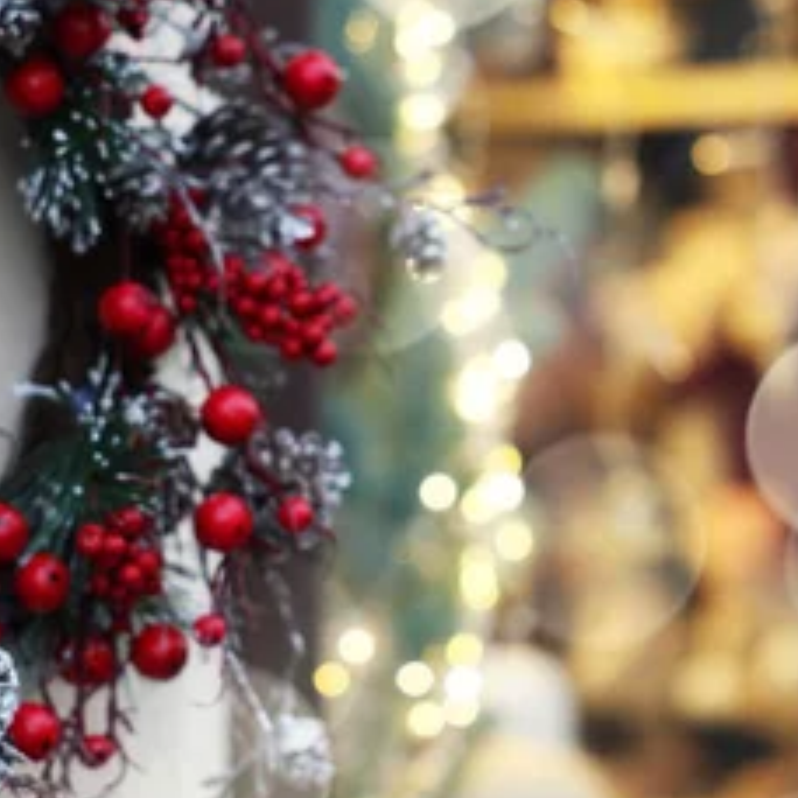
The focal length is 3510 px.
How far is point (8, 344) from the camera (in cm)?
128.1
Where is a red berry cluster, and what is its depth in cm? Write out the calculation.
Location: (257, 292)
Endpoints: (159, 239), (334, 334)
Size in the image = √((334 − 159)² + (334 − 239)²) = 199 px
Actual size ≈ 7.0 cm
Depth = focal length × actual size / size in the image = 3510 × 7.0 / 199 = 123.5 cm
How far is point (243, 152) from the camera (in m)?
1.264
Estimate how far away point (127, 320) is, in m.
1.243
